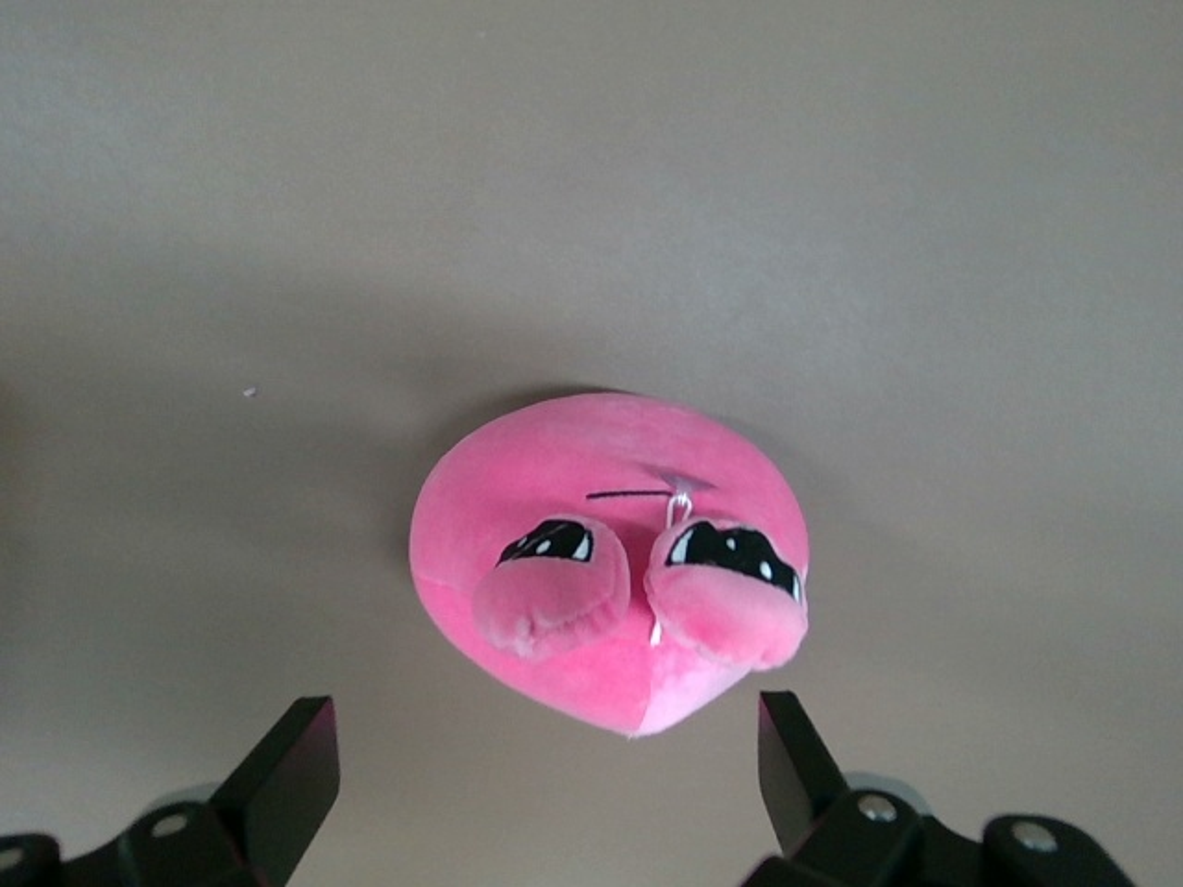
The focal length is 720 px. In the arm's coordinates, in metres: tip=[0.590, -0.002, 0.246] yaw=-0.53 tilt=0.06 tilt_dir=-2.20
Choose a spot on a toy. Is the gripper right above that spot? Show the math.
Toy: at (610, 555)
Spot straight below the gripper: (559, 614)
Gap right in the image: about 0.016 m
Gap up in the image: about 0.010 m
Image right, in the arm's axes = (cos(yaw), sin(yaw)) = (cos(-0.53), sin(-0.53)) = (0.863, -0.506)
Image up, in the arm's axes = (-sin(yaw), cos(yaw)) = (0.506, 0.863)
Move = gap right * image right + gap up * image up = 0.016 * (0.863, -0.506) + 0.010 * (0.506, 0.863) = (0.019, 0.001) m
Goal = tip + move = (0.590, -0.002) + (0.019, 0.001) = (0.609, -0.001) m
Length of the move = sqrt(0.019^2 + 0.001^2) = 0.019 m
Lined up (within 0.02 m)? 0.019 < 0.02, so yes
